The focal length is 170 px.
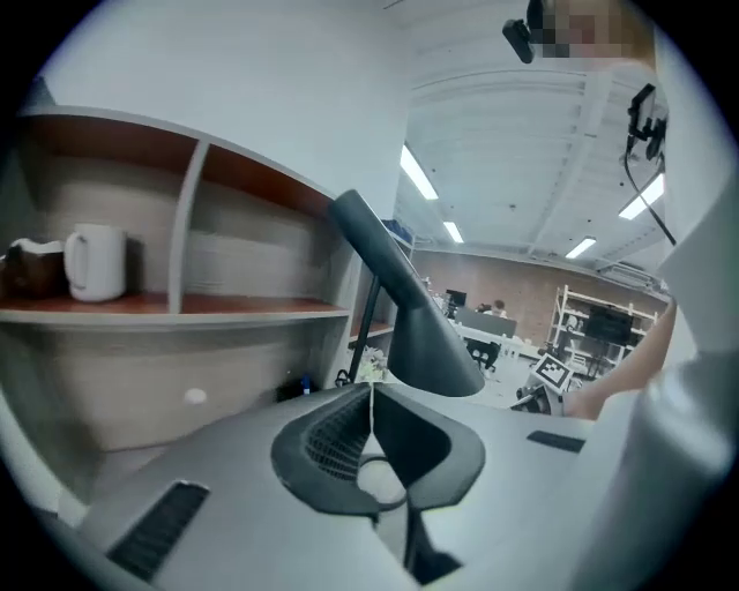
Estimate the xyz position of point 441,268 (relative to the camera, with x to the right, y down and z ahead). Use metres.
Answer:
(2.198, -0.824, 4.996)

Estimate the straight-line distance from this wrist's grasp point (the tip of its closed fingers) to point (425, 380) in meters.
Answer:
0.121

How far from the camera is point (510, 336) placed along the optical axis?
1.860m

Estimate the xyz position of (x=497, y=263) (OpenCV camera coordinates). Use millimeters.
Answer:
(3589, -894, 4202)

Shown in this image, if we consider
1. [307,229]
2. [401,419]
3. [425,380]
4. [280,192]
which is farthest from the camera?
[307,229]

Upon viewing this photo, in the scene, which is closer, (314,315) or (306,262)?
(314,315)

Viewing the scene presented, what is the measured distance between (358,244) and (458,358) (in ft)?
0.625

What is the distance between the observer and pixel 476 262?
14.717 ft

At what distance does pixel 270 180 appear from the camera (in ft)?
0.762

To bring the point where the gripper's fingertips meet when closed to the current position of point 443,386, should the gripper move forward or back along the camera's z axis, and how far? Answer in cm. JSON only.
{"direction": "forward", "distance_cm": 8.2}

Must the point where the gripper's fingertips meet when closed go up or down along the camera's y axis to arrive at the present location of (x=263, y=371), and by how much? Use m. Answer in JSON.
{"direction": "down", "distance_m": 0.140}

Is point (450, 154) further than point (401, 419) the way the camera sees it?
Yes

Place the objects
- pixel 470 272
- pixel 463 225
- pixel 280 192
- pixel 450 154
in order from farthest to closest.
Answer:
1. pixel 470 272
2. pixel 463 225
3. pixel 450 154
4. pixel 280 192

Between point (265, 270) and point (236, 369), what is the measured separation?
242 mm

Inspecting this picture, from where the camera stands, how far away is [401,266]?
199 mm

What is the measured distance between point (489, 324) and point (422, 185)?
209.8 cm

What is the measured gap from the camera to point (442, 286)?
4.961 meters

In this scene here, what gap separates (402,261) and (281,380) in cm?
45.6

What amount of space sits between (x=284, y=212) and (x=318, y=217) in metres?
0.085

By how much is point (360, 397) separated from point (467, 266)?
5424mm

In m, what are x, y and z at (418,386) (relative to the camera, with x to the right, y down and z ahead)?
(0.063, 0.115, 0.201)

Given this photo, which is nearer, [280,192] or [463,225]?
[280,192]

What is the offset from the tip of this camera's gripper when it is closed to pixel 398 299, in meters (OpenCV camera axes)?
(0.030, -0.048, 0.106)

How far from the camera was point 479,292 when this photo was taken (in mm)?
4423

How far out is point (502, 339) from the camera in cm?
188.1

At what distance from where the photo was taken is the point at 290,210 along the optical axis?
1.207 feet

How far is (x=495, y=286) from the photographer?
4207 mm
